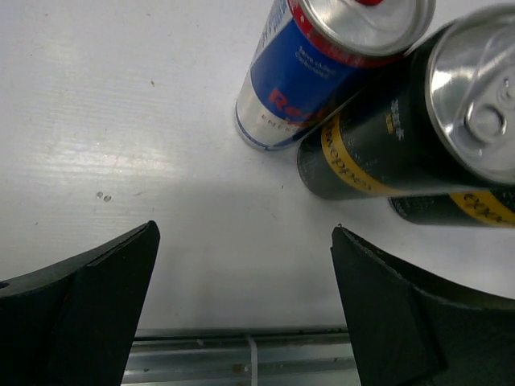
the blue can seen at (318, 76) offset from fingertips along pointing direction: 2.9 centimeters
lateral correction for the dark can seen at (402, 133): Right
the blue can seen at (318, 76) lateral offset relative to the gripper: Right 2.9 centimeters
